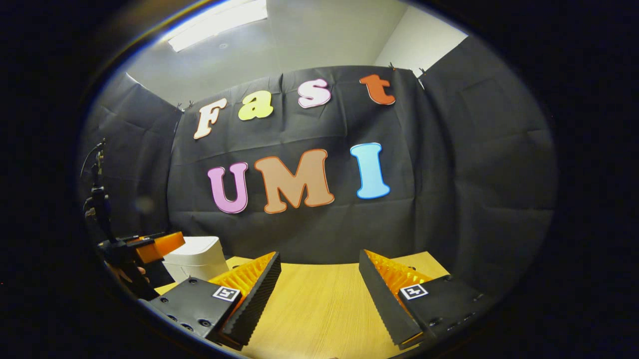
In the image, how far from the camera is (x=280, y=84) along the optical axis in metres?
0.819

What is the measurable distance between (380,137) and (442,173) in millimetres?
387

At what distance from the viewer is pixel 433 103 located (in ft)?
2.099

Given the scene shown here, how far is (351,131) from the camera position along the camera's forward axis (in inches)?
29.02

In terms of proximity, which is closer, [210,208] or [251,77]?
[210,208]

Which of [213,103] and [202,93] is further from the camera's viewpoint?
[202,93]

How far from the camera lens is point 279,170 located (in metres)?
0.803

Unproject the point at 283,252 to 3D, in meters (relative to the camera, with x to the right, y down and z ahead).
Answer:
(-0.172, 0.350, 0.826)

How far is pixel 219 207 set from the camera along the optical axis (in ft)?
2.849

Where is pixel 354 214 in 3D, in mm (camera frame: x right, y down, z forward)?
(184, 99, 748)

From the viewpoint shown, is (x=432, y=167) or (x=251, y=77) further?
(x=251, y=77)

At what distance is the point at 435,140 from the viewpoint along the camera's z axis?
651 millimetres

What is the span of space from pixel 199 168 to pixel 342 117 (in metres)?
0.962

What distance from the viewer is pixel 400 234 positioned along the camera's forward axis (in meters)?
0.706

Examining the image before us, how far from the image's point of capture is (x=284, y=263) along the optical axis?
0.822 m

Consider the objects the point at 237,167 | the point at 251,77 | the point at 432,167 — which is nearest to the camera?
the point at 432,167

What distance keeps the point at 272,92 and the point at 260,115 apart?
210 mm

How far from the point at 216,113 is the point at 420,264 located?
1.594m

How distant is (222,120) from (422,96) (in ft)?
4.192

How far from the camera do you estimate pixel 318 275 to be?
2.159 feet

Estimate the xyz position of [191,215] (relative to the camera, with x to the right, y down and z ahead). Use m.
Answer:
(-0.831, 0.152, 0.866)

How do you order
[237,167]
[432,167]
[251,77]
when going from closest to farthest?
[432,167] < [237,167] < [251,77]

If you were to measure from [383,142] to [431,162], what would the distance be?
0.273 m
